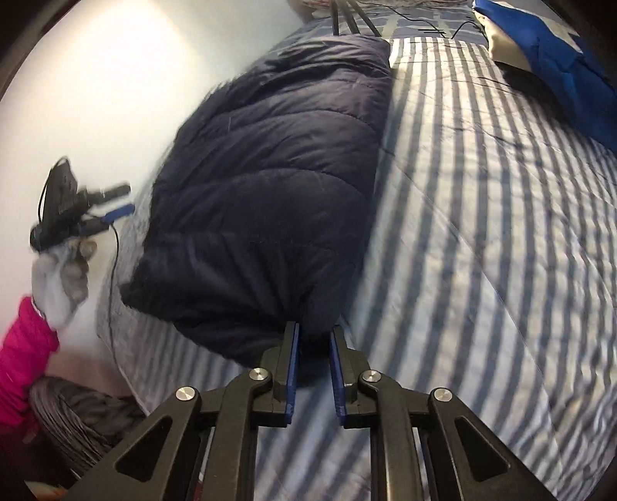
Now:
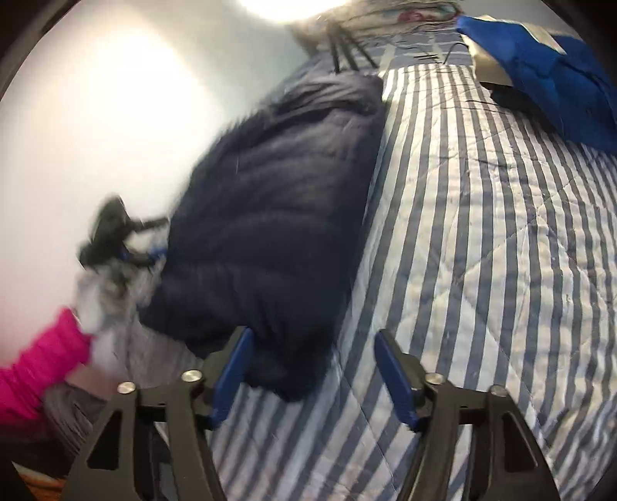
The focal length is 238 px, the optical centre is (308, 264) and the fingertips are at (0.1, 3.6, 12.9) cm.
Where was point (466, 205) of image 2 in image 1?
[483, 180]
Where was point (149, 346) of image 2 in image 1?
[133, 326]
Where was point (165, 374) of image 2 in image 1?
[153, 355]
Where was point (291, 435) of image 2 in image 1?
[300, 422]
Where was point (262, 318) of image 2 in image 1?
[271, 294]
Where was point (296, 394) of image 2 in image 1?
[306, 378]
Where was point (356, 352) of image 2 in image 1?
[372, 330]
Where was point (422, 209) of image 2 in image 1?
[437, 179]
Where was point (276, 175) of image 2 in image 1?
[277, 130]
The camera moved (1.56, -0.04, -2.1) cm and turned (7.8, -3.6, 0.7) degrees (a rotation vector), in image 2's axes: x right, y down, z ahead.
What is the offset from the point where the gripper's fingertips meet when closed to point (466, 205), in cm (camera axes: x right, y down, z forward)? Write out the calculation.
Same point in image 1: (483, 180)
Lens distortion: too large to triangulate
Depth ≈ 16.3 cm
Right of the camera ≈ 13.3 cm
Down from the camera ≈ -5.0 cm
Offset = (right, down, depth) - fingertips = (13.3, -5.0, 16.3) - (0.1, 3.6, 12.9) = (13.2, -8.6, 3.4) cm
Between the fingers? no
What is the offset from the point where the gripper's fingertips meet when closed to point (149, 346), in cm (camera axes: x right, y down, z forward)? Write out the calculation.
Same point in image 1: (133, 326)
Lens distortion: too large to triangulate
Depth ≈ 23.9 cm
Right of the camera ≈ -20.1 cm
Down from the camera ≈ 10.4 cm
Offset = (right, down, depth) - fingertips = (-20.1, 10.4, 23.9) - (0.1, 3.6, 12.9) = (-20.2, 6.8, 11.0) cm
Between the fingers? no
